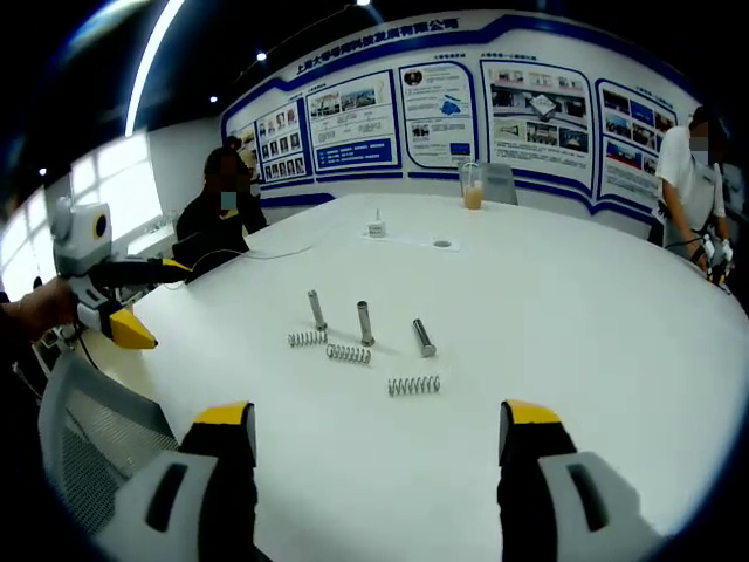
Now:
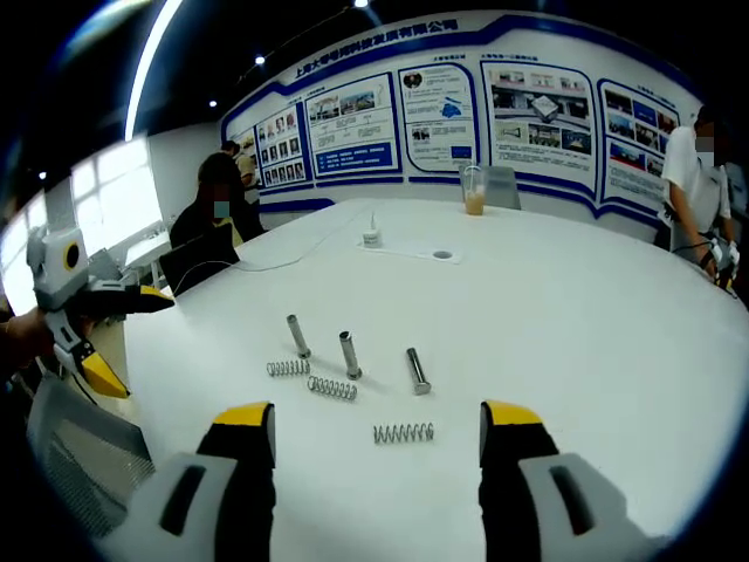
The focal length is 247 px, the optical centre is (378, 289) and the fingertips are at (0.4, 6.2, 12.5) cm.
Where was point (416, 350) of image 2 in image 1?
[421, 321]
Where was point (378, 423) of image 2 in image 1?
[392, 376]
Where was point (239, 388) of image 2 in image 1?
[258, 362]
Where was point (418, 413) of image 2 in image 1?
[426, 371]
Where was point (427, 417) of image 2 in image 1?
[434, 372]
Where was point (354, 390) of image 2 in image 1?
[368, 354]
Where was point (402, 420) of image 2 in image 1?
[412, 374]
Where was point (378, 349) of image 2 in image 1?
[389, 320]
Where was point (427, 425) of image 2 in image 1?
[434, 378]
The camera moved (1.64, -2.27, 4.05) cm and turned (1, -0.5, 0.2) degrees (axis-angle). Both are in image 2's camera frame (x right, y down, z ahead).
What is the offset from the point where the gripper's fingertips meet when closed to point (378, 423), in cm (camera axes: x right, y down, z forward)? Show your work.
Match in image 1: (392, 376)
Lens distortion: too large to triangulate
Depth by eye ~ 20.3 cm
Right of the camera ~ 0.0 cm
Down from the camera ~ 12.3 cm
Offset = (right, down, depth) - fingertips = (0.0, 12.3, 20.3) - (0.4, 6.2, 12.5) = (-0.4, 6.1, 7.8) cm
Between the fingers? no
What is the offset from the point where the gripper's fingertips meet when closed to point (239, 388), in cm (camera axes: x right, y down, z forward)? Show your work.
Match in image 1: (258, 362)
Lens distortion: too large to triangulate
Depth by eye ~ 24.3 cm
Right of the camera ~ -16.6 cm
Down from the camera ~ 11.7 cm
Offset = (right, down, depth) - fingertips = (-16.6, 11.7, 24.3) - (0.4, 6.2, 12.5) = (-17.0, 5.5, 11.8) cm
Between the fingers? no
